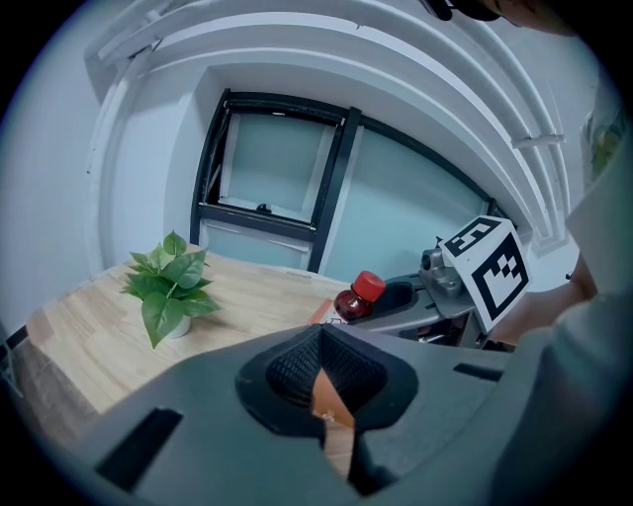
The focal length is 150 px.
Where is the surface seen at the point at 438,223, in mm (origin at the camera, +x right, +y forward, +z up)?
(1044, 1076, 249)

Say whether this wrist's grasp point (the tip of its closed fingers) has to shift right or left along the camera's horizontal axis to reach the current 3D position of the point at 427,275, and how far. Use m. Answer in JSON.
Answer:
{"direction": "right", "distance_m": 0.114}

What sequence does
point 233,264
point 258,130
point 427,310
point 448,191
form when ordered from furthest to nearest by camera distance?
point 448,191 → point 258,130 → point 233,264 → point 427,310

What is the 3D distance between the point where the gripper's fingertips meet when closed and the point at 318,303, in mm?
424

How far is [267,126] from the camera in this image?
34.38 inches

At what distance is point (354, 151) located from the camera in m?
0.894

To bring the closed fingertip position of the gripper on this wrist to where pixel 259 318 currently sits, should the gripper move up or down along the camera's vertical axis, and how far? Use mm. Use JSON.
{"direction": "down", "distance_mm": 126}

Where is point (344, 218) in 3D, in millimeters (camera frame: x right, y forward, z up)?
(192, 1040, 241)

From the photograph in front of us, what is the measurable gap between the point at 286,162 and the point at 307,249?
658 mm

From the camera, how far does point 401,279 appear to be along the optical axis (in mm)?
181

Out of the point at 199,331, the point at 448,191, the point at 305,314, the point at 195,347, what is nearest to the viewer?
the point at 195,347

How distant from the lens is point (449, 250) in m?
0.121

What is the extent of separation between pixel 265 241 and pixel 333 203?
54.2cm

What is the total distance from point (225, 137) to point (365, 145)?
40.10 inches

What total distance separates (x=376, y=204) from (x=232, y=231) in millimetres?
1058

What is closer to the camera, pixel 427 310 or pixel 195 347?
pixel 427 310

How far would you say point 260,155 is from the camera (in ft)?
3.125

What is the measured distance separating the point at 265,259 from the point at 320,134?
100.5 centimetres

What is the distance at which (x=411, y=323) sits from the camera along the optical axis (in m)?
0.104

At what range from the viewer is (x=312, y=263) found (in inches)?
39.90

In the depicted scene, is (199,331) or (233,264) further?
(233,264)

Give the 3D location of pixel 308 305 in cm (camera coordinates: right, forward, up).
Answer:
(-3.2, 48.8, -18.1)

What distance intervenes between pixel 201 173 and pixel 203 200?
0.605 ft

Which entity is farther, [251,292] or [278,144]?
[278,144]

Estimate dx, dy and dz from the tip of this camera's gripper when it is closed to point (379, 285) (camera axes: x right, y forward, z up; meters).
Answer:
(0.053, 0.030, 0.021)

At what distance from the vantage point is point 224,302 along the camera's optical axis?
0.379 m

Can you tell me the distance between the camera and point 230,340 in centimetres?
27.7
